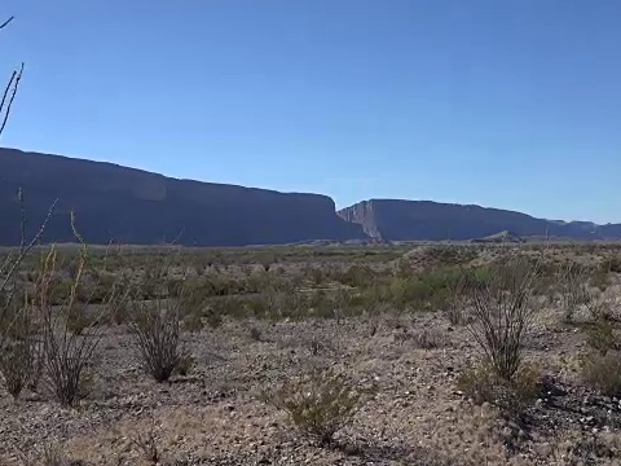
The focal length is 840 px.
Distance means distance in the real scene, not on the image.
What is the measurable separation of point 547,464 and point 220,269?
47.2 metres

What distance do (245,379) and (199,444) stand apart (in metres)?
4.71

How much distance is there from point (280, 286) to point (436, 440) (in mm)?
27112

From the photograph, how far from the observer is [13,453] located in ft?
31.1

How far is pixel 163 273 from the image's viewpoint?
47.9 feet

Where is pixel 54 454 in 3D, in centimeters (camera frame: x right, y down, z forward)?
(-255, 221, 852)

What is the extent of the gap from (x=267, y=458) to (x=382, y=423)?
6.53ft

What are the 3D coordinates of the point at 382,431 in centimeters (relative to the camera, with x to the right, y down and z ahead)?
(83, 229, 966)

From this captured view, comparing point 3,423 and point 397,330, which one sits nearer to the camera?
point 3,423

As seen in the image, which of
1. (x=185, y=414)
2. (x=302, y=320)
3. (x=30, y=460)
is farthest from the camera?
(x=302, y=320)

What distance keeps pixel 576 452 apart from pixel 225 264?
50853 millimetres

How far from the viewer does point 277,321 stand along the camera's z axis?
2392 centimetres

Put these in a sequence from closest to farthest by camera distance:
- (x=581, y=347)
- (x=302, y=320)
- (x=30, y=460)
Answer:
(x=30, y=460) → (x=581, y=347) → (x=302, y=320)

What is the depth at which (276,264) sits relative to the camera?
63.1 m

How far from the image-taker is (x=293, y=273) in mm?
50592

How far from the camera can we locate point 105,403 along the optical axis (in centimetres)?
1224

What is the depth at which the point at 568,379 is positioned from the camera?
11.6m

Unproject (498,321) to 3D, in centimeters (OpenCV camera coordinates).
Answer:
(282, 133, 1251)

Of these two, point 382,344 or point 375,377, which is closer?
point 375,377

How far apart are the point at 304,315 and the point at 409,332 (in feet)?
24.5

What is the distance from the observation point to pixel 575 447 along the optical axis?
9.41m

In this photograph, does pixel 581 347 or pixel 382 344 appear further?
pixel 382 344

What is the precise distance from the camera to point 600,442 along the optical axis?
9614 mm
